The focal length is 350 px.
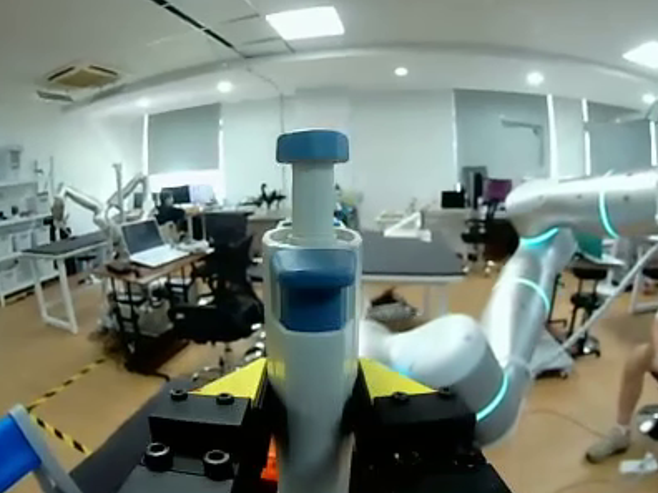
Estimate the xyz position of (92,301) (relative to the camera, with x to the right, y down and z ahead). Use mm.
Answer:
(-2597, 642, 3240)

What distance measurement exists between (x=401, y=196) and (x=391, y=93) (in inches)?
61.11

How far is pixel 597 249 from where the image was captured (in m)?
1.919

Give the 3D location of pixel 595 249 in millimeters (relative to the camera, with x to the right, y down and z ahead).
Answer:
(1845, 48, 1933)

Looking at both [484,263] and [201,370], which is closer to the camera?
[201,370]

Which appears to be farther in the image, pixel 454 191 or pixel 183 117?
pixel 183 117

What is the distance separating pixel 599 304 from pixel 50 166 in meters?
6.277

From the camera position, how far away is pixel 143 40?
2.528 metres

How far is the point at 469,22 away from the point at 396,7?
732mm

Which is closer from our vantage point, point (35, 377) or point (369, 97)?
point (35, 377)

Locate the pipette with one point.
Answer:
(311, 346)

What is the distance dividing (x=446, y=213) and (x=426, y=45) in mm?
2350

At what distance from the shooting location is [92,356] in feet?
7.151

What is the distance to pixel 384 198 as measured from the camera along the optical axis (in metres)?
5.139

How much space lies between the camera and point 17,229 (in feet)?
10.460

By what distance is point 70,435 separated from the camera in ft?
4.320

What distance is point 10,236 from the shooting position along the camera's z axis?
3056mm

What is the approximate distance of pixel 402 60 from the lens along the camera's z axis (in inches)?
140.13
